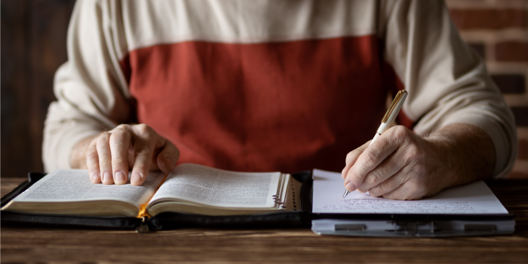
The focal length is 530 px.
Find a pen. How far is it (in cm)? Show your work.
Pixel: (388, 118)
Edges: (341, 198), (404, 89)
Size in the image = √((404 − 341)² + (198 − 89)²) = 126 px
True size ≈ 13.1 cm
Depth = focal length × true size / size in the image = 530 × 13.1 / 126 = 55.1 cm
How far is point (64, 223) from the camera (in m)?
0.495
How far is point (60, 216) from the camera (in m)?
0.498
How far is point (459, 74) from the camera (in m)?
0.768
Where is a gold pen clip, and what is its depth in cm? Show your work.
Pixel: (393, 104)
Edges: (381, 122), (403, 89)
Size in the image = √((403 − 381)² + (122 − 89)²) = 40 px
True size ≈ 4.0 cm
Depth = focal length × true size / size in the image = 530 × 4.0 / 40 = 53.0 cm
